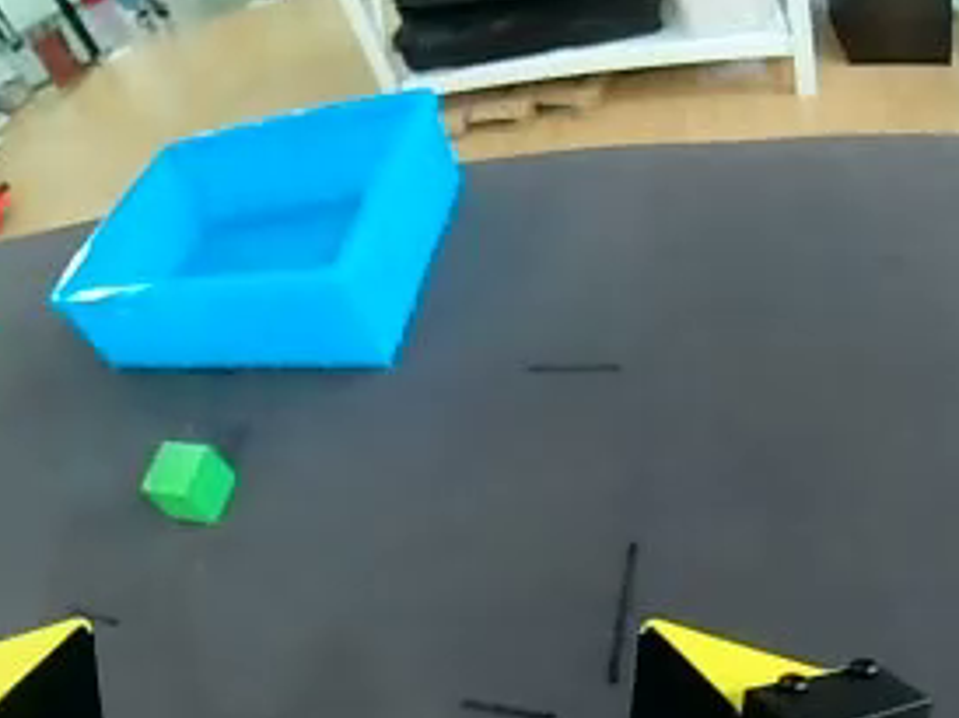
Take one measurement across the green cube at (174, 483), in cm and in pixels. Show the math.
Physical size: about 4.9 cm
Edge pixels: (141, 483), (236, 483)
Size in the image = 236 - 141 = 95 px
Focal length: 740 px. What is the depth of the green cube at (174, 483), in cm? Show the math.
Depth = focal length * physical size / size in the image = 740 * 4.9 / 95 = 38.2 cm
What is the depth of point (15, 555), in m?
0.41
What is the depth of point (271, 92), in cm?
255.2
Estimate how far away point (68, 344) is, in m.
0.54
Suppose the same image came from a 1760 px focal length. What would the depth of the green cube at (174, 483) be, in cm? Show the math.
Depth = focal length * physical size / size in the image = 1760 * 4.9 / 95 = 90.8 cm
